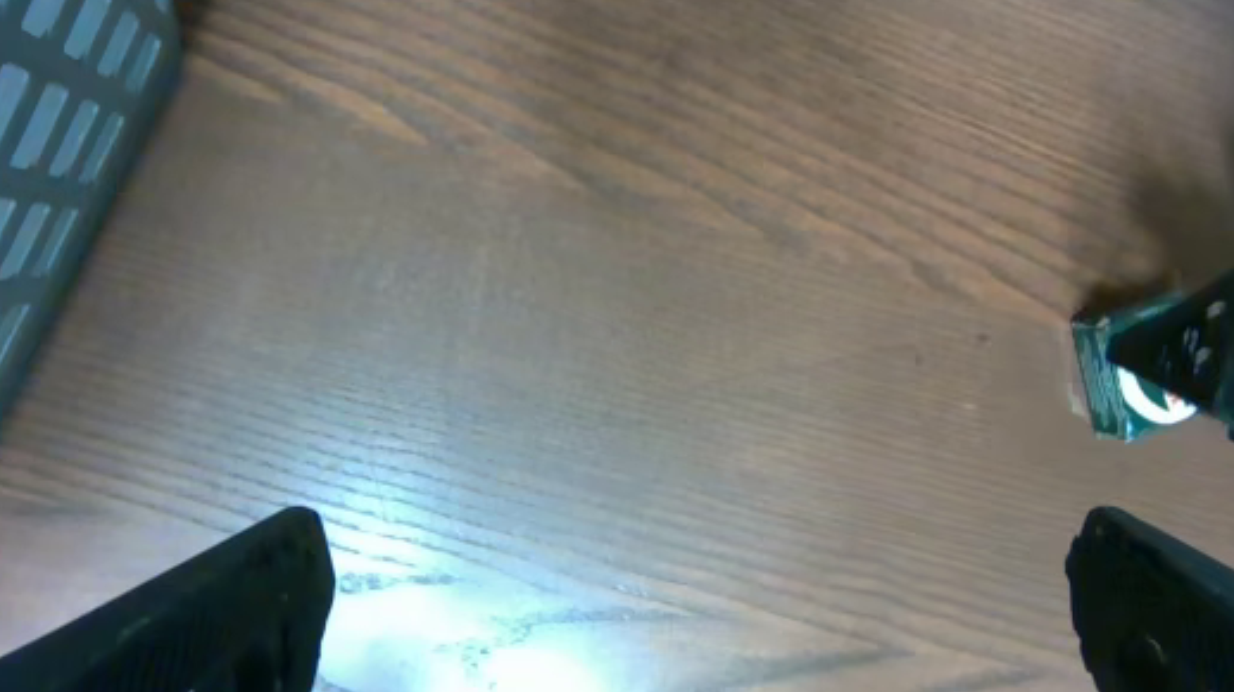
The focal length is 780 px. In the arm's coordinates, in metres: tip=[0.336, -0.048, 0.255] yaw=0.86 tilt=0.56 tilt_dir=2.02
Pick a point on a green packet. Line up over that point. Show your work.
Green packet: at (1132, 410)
Where the gripper would land: (548, 384)
Offset right in the image ~ 0.292 m
Offset up in the image ~ -0.013 m
Image right, in the arm's axes = (cos(yaw), sin(yaw)) = (cos(0.86), sin(0.86)) = (0.652, 0.758)
Image up, in the arm's axes = (-sin(yaw), cos(yaw)) = (-0.758, 0.652)
Move = offset right * image right + offset up * image up = 0.292 * (0.652, 0.758) + (-0.013) * (-0.758, 0.652) = (0.200, 0.213) m
Target = tip + move = (0.336, -0.048) + (0.200, 0.213) = (0.536, 0.165) m
Length of the move = sqrt(0.200**2 + 0.213**2) = 0.292 m
Lined up already (within 0.02 m)? 0.292 >= 0.02, so no
